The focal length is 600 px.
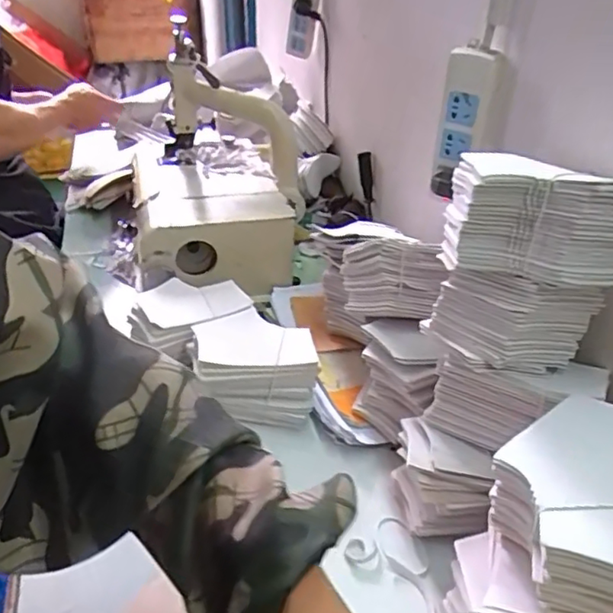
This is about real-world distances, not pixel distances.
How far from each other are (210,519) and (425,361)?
1.263 ft

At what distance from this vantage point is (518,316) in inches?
19.74

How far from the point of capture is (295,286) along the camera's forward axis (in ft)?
2.908

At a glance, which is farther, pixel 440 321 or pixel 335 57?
pixel 335 57

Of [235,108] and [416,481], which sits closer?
[416,481]

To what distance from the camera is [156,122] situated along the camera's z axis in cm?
138.1

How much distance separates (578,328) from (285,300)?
1.498ft

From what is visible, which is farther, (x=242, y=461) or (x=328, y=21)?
(x=328, y=21)

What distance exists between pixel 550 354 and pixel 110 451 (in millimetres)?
381

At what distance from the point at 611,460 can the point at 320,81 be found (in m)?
1.022

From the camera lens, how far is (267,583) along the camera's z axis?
25.9 cm

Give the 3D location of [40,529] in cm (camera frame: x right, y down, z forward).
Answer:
(-16.0, 13.4, 36.0)

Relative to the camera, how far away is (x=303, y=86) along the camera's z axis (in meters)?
1.303

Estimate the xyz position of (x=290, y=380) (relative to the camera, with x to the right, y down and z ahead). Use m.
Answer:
(-0.018, 0.083, 0.676)

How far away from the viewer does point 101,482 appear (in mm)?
321

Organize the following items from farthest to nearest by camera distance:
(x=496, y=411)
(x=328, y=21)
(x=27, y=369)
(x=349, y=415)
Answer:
(x=328, y=21), (x=349, y=415), (x=496, y=411), (x=27, y=369)

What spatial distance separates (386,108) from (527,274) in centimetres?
71.2

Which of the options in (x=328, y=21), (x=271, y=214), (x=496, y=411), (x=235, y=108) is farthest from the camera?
(x=328, y=21)

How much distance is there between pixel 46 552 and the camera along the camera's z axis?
0.362 metres

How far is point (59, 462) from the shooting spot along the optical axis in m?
0.333

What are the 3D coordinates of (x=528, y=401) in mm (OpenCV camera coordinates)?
(196, 84, 527)

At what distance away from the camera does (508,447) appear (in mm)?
453

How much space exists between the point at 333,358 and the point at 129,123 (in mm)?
920
